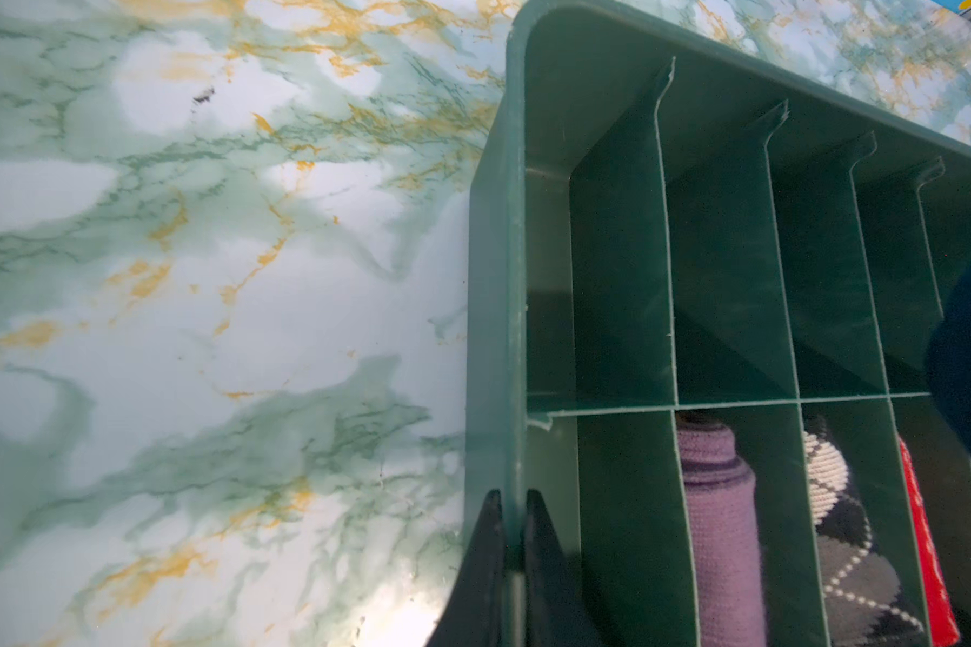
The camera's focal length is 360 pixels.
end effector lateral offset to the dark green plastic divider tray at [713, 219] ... Right 9.9 centimeters.
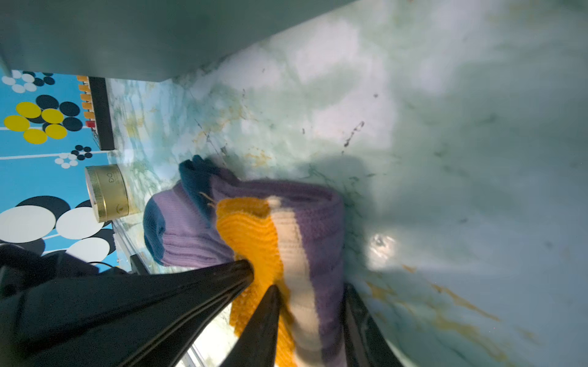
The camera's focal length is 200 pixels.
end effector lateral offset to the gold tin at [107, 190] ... Left 34.9 centimeters.
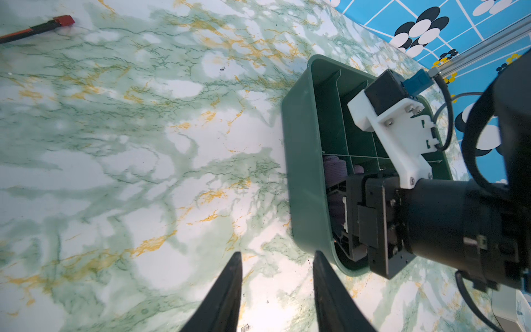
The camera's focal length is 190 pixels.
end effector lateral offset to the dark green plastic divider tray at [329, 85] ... Right 7.9 centimeters.
